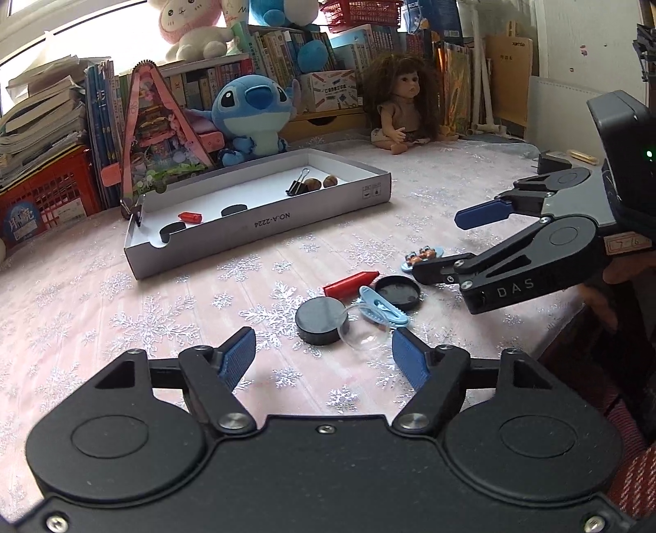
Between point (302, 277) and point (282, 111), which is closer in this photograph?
point (302, 277)

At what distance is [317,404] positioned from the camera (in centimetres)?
14.2

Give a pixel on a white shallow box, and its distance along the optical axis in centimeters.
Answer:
(262, 224), 29.0 centimeters

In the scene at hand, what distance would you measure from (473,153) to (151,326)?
62.5 centimetres

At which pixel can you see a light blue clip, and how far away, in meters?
(381, 312), 0.185 meters

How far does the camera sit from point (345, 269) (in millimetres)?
245

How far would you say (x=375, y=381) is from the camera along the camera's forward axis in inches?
5.89

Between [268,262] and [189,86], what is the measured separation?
1.617 feet

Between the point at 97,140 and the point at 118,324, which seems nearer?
the point at 118,324

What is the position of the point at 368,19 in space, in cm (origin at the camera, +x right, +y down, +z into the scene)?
(10.8, -61.6, 60.5)

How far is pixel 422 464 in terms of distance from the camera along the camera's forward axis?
46mm

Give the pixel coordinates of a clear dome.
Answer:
(365,337)

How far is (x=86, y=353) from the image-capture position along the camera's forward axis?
171mm

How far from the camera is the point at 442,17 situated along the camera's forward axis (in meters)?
0.64

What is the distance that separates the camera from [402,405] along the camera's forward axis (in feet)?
0.44

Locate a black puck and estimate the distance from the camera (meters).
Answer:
(322, 320), 0.183 meters

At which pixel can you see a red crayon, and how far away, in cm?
[350,283], 21.2 cm

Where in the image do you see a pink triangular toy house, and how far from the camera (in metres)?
(153, 139), 0.410 metres

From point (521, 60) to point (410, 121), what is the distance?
1.468 ft

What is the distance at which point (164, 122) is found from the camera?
409 millimetres

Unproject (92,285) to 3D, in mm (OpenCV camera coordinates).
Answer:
(-242, 29, 248)

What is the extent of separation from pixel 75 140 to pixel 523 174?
0.79 meters

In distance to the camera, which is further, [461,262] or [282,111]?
[282,111]
